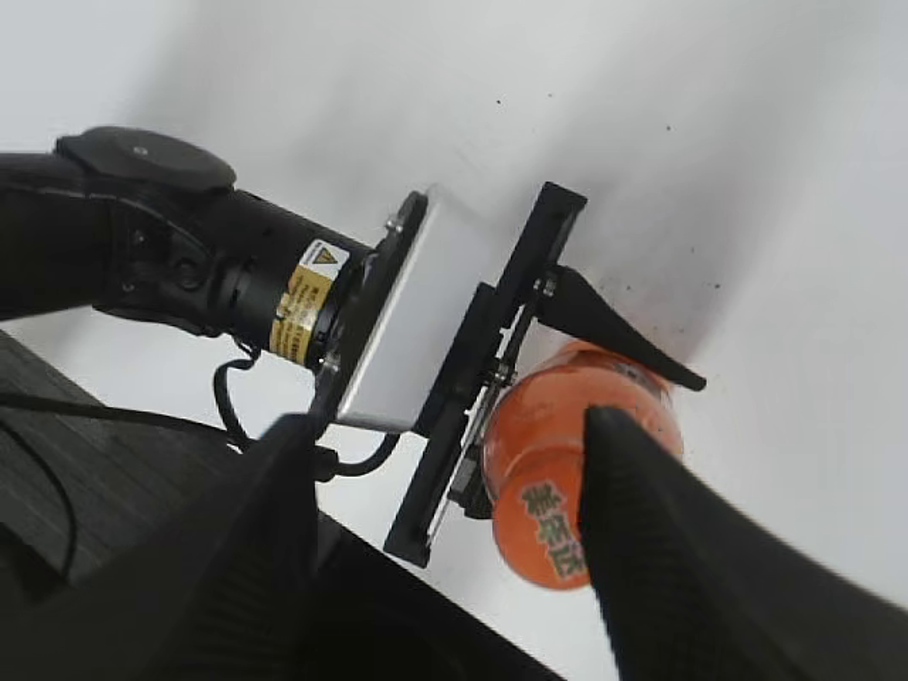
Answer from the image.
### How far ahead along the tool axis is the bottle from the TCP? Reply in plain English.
That'd be 5.3 cm.

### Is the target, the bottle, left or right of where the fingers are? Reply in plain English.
Right for the bottle.

